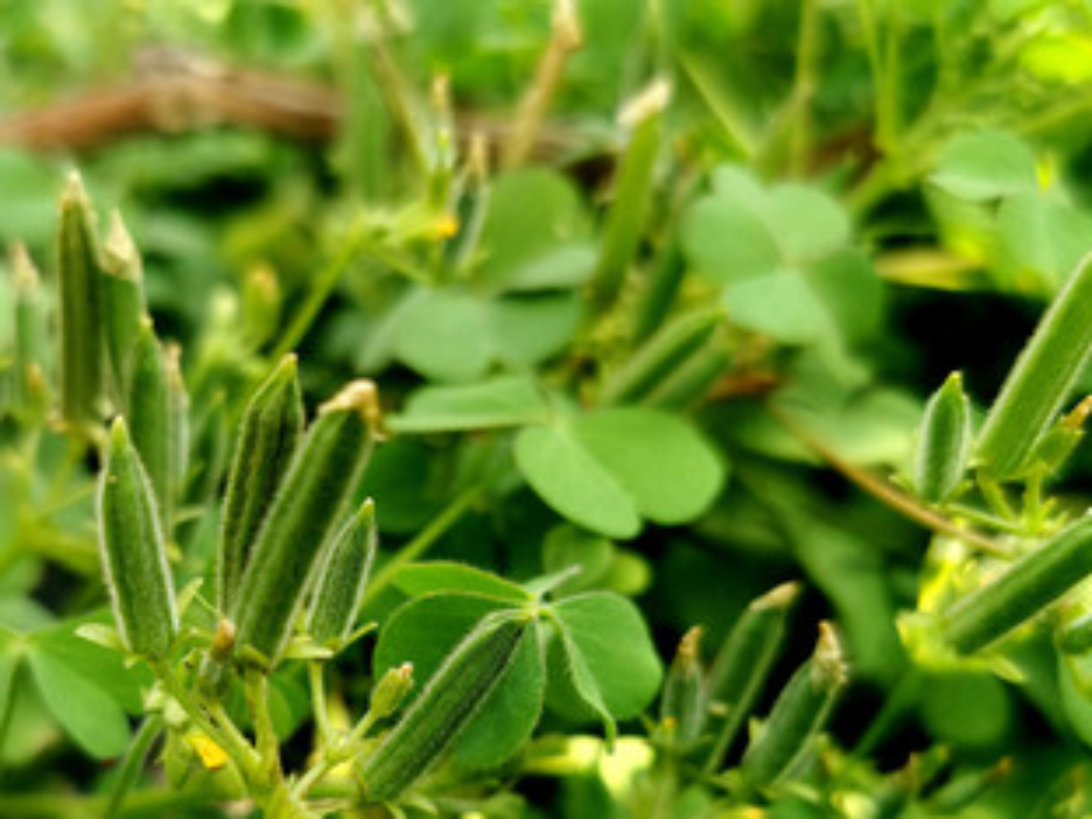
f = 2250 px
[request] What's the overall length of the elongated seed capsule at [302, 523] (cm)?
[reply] 1.4
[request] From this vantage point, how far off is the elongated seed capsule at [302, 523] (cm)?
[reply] 10.3
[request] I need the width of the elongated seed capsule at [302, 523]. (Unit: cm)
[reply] 0.3
